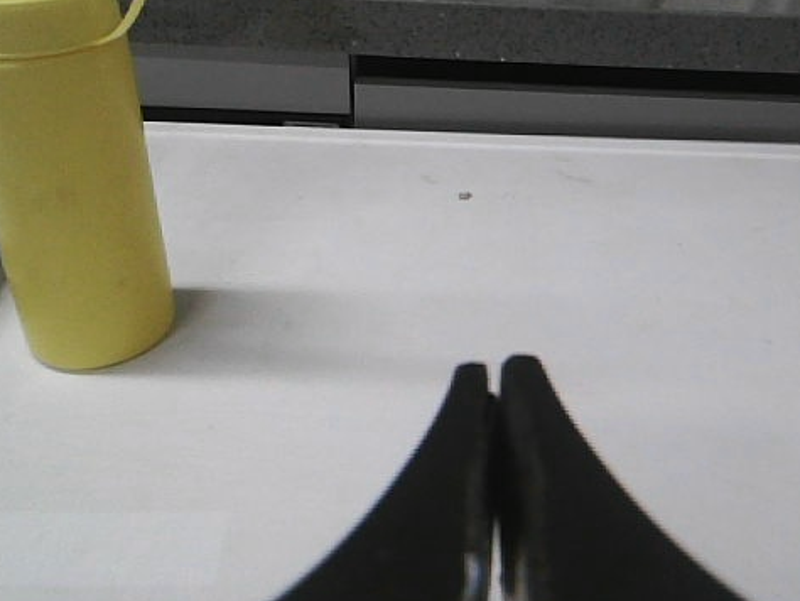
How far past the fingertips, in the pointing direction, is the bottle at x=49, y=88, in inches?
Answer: 7.5 in
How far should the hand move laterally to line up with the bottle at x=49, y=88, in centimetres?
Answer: 16.1 cm to the left
